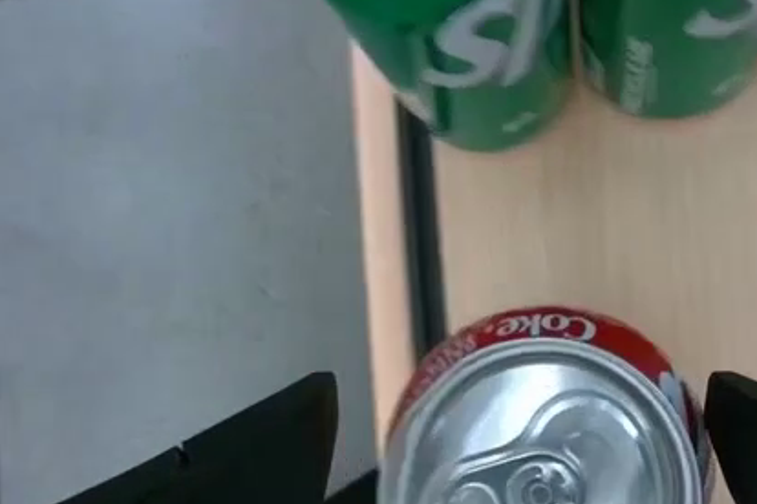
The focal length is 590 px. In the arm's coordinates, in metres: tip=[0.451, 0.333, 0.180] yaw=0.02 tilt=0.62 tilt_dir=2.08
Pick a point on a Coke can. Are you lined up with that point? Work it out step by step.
Coke can: at (545, 484)
Where the gripper would land if it went straight down: (523, 398)
Gap right in the picture ≈ 0.007 m
Gap up in the picture ≈ -0.013 m
Picture right, in the arm's axes = (cos(yaw), sin(yaw)) = (cos(0.02), sin(0.02)) = (1.000, 0.020)
Picture up, in the arm's axes = (-sin(yaw), cos(yaw)) = (-0.020, 1.000)
Move = gap right × picture right + gap up × picture up = 0.007 × (1.000, 0.020) + (-0.013) × (-0.020, 1.000) = (0.007, -0.013) m
Target = tip + move = (0.451, 0.333) + (0.007, -0.013) = (0.458, 0.320) m
Length of the move = √(0.007² + (-0.013)²) = 0.015 m
Lined up (within 0.02 m)? 0.015 < 0.02, so yes
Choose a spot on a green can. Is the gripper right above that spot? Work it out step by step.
Green can: at (679, 17)
Where the gripper would land if it went straight down: (523, 398)
Gap right in the picture ≈ 0.033 m
Gap up in the picture ≈ 0.087 m
Picture right, in the arm's axes = (cos(yaw), sin(yaw)) = (cos(0.02), sin(0.02)) = (1.000, 0.020)
Picture up, in the arm's axes = (-sin(yaw), cos(yaw)) = (-0.020, 1.000)
Move = gap right × picture right + gap up × picture up = 0.033 × (1.000, 0.020) + 0.087 × (-0.020, 1.000) = (0.031, 0.088) m
Target = tip + move = (0.451, 0.333) + (0.031, 0.088) = (0.482, 0.421) m
Length of the move = √(0.031² + 0.088²) = 0.093 m
Lined up (within 0.02 m)? 0.093 ≥ 0.02, so no
